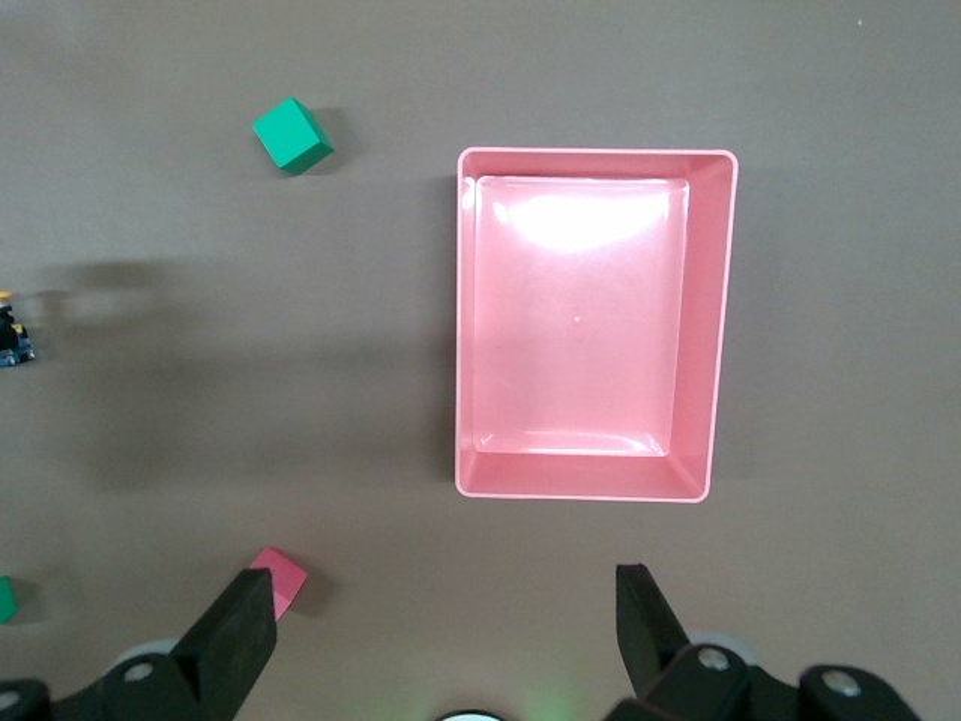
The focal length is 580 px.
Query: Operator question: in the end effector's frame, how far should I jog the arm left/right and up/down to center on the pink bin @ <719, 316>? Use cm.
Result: right: 22.7 and up: 6.0
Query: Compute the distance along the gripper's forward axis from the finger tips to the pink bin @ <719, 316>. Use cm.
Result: 36.6
